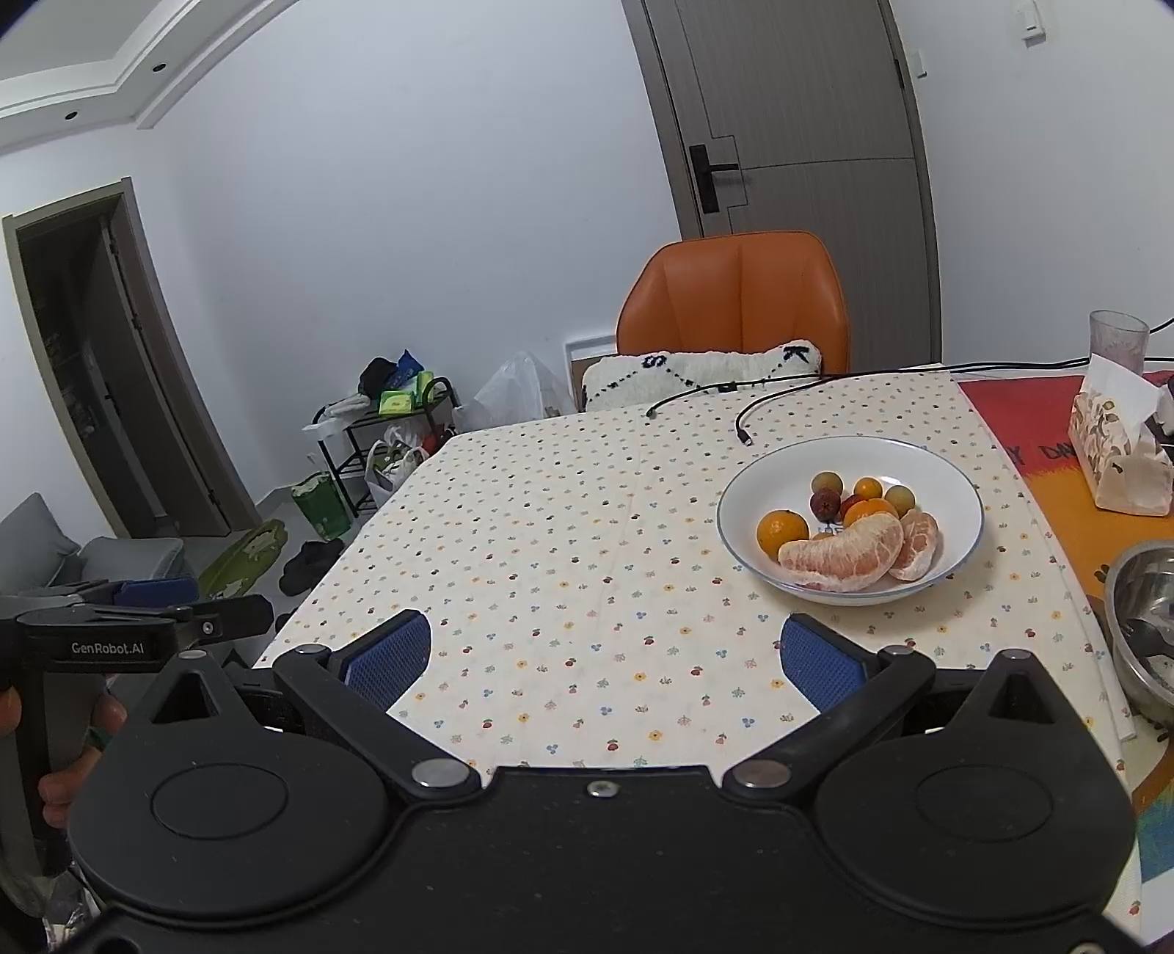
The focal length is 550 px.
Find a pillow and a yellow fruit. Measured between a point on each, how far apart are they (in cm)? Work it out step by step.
Pillow: pixel (625, 379), depth ≈ 102.5 cm
Yellow fruit: pixel (780, 528), depth ≈ 37.8 cm
Gap in the image plane ≈ 24.6 cm
Depth gap = 102.5 − 37.8 = 64.7 cm
Total distance = √(gap in the image plane² + depth gap²) = √(24.6² + 64.7²) = 69.2 cm
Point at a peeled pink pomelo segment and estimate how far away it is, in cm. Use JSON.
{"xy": [850, 561], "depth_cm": 33.5}
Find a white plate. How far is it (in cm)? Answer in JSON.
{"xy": [776, 481], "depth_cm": 45.1}
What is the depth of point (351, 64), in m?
1.46
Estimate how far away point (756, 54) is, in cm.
128.8
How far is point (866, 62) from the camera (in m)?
1.21
